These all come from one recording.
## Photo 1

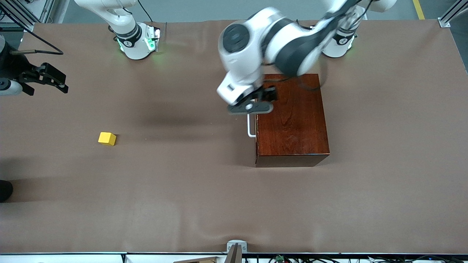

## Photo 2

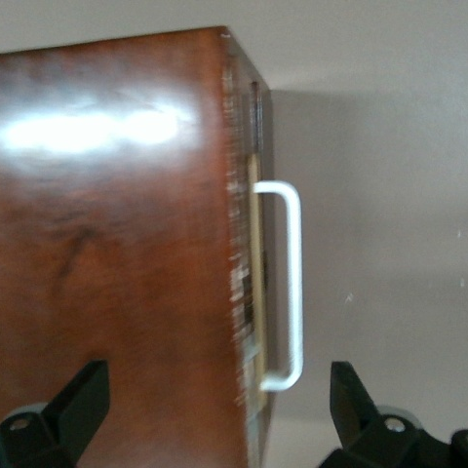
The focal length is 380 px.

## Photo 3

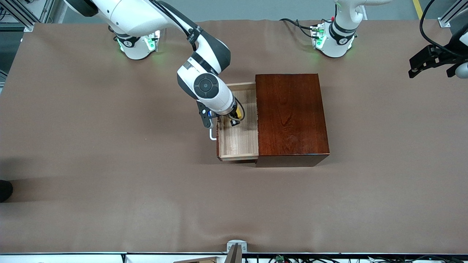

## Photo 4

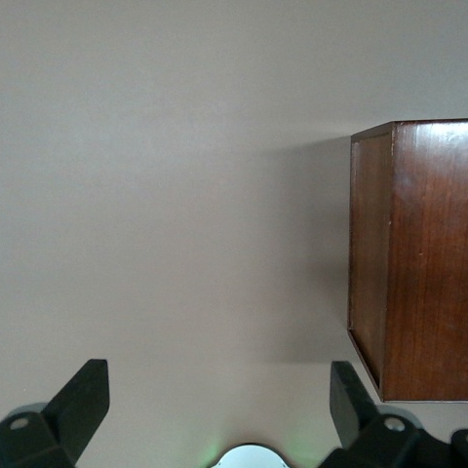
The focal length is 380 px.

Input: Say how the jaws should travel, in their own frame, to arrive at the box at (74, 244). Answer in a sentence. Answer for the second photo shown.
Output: Shift 10.2 cm to the left, 5.0 cm up and 9.2 cm forward.
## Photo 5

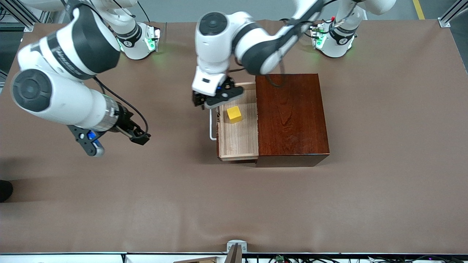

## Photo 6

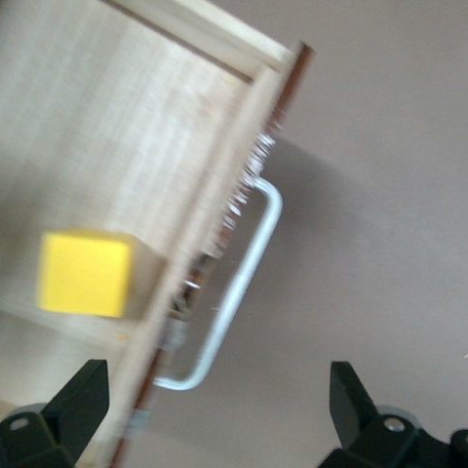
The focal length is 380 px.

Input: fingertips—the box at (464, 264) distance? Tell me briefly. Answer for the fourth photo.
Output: 38.5 cm in a straight line.
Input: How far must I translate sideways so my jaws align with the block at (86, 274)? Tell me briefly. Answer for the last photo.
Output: Maybe 8.8 cm to the left.
